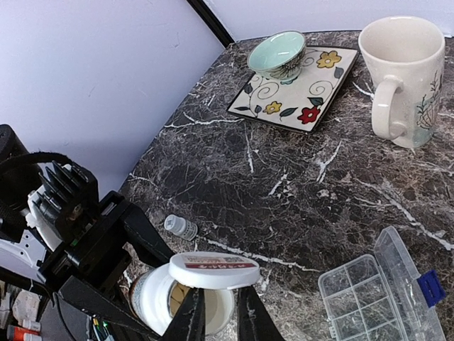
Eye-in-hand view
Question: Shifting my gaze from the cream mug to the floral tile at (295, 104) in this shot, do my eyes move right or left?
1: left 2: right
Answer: 1

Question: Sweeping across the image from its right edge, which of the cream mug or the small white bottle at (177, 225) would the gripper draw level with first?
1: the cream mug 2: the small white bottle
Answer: 1

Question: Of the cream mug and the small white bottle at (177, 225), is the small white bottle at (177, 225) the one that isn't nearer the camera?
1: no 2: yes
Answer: 2

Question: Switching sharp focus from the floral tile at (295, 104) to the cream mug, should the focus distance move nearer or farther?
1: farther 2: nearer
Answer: 2

